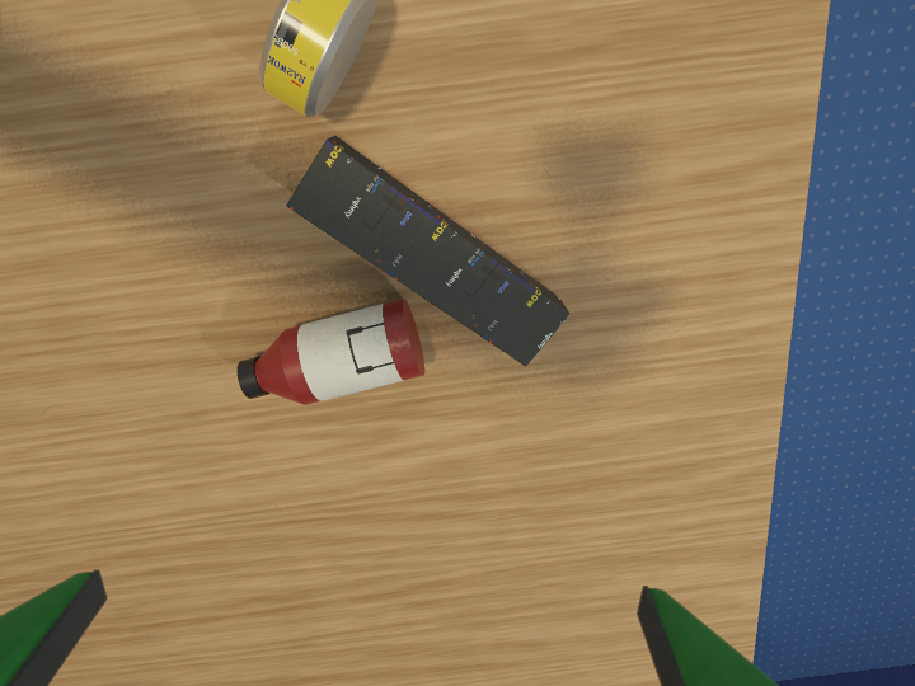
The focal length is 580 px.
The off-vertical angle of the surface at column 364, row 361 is 85 degrees.
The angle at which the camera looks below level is 67 degrees.
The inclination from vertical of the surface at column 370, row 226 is 90 degrees.
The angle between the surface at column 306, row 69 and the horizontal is 22 degrees.
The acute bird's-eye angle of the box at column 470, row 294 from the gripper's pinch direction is 34 degrees.
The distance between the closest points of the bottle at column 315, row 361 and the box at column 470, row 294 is 12 mm.
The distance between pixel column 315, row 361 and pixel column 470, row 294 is 118 mm.
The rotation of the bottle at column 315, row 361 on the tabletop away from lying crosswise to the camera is 14 degrees.
